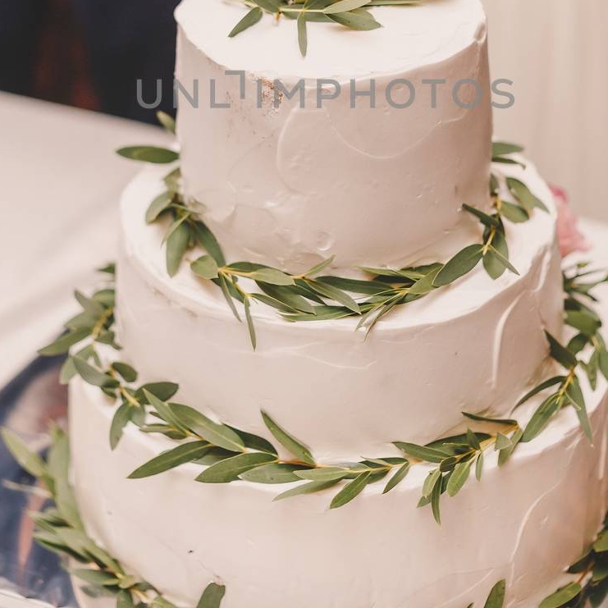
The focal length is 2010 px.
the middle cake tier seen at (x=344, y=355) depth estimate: 104.2 cm
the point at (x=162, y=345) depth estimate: 109.7 cm
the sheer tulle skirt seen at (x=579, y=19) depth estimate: 156.7 cm
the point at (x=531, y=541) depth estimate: 110.4 cm
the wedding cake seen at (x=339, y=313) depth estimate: 103.9 cm
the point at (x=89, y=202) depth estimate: 152.9 cm
